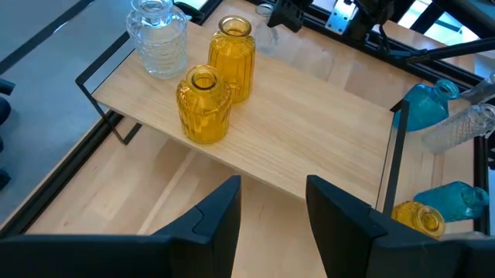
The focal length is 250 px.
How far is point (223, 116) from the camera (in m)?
0.29
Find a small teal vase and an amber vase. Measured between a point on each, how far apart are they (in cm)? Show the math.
Small teal vase: pixel (428, 99), depth ≈ 48.5 cm
Amber vase: pixel (230, 58), depth ≈ 28.7 cm
Offset in the image plane ≈ 37.2 cm
Depth offset = 48.5 - 28.7 = 19.8 cm
Distance = sqrt(offset in the image plane^2 + depth offset^2) = sqrt(37.2^2 + 19.8^2) = 42.1 cm
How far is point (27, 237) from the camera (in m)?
0.04
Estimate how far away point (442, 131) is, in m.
0.52
